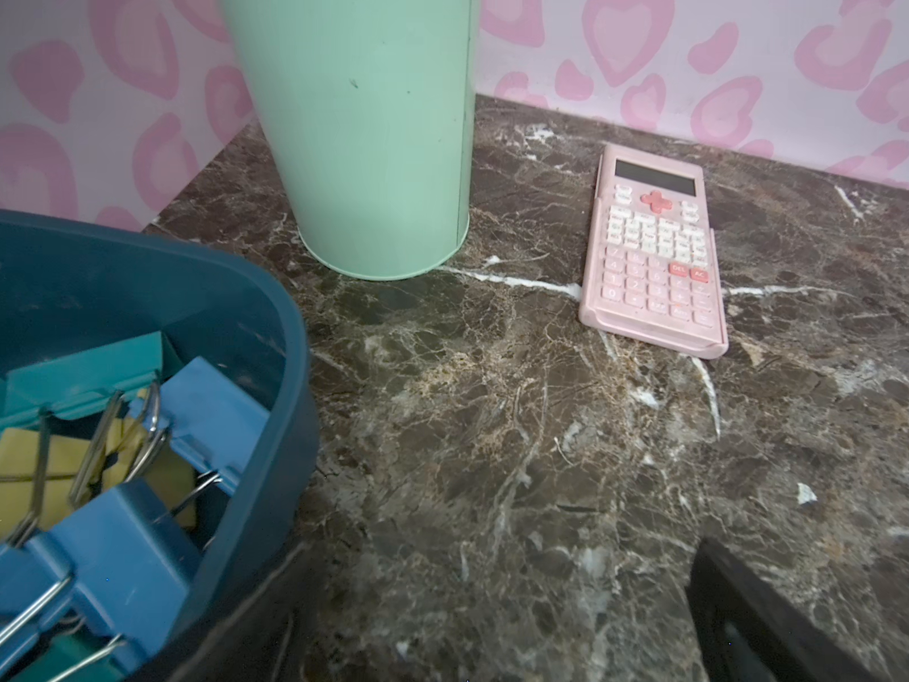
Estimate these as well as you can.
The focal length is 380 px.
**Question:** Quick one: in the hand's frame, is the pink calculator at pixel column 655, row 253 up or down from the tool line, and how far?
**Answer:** Up 2.7 cm.

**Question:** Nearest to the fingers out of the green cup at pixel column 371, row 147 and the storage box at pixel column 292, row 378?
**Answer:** The storage box.

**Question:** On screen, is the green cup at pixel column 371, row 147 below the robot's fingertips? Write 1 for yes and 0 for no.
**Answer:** 0.

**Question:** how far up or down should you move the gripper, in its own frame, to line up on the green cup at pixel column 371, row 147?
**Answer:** Up 8.3 cm.

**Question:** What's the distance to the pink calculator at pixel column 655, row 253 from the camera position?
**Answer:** Approx. 23.3 cm.

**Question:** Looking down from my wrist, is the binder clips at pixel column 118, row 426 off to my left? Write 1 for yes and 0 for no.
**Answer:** 1

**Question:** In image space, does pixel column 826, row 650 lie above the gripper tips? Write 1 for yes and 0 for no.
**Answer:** 0.

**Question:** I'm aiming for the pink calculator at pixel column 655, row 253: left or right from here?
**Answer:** Right.

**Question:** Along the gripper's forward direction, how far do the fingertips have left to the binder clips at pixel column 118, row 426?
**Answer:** Approx. 5.4 cm.

